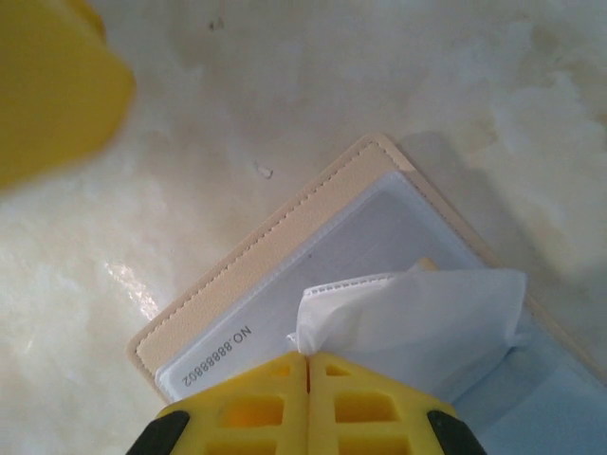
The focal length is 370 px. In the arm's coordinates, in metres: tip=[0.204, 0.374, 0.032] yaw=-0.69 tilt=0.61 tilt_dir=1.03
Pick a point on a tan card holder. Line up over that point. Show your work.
Tan card holder: pixel (238, 250)
Spot straight below the gripper: (313, 356)
Error right in the image ~ -0.025 m
Error up in the image ~ 0.033 m
Image right, in the arm's axes = (cos(yaw), sin(yaw)) = (cos(-0.69), sin(-0.69)) = (0.771, -0.637)
Image up, in the arm's axes = (-sin(yaw), cos(yaw)) = (0.637, 0.771)
Move = error right * image right + error up * image up = -0.025 * (0.771, -0.637) + 0.033 * (0.637, 0.771) = (0.002, 0.041) m
Target = tip + move = (0.204, 0.374) + (0.002, 0.041) = (0.206, 0.415) m
Distance to move = sqrt(0.002**2 + 0.041**2) = 0.041 m
Lined up already (within 0.02 m)? 0.041 >= 0.02, so no
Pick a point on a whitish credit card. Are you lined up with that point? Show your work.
Whitish credit card: pixel (248, 319)
Spot straight below the gripper: (313, 356)
Error right in the image ~ -0.020 m
Error up in the image ~ 0.010 m
Image right, in the arm's axes = (cos(yaw), sin(yaw)) = (cos(-0.69), sin(-0.69)) = (0.771, -0.637)
Image up, in the arm's axes = (-sin(yaw), cos(yaw)) = (0.637, 0.771)
Move = error right * image right + error up * image up = -0.020 * (0.771, -0.637) + 0.010 * (0.637, 0.771) = (-0.009, 0.020) m
Target = tip + move = (0.204, 0.374) + (-0.009, 0.020) = (0.195, 0.394) m
Distance to move = sqrt((-0.009)**2 + 0.020**2) = 0.022 m
Lined up (within 0.02 m)? 0.022 >= 0.02, so no
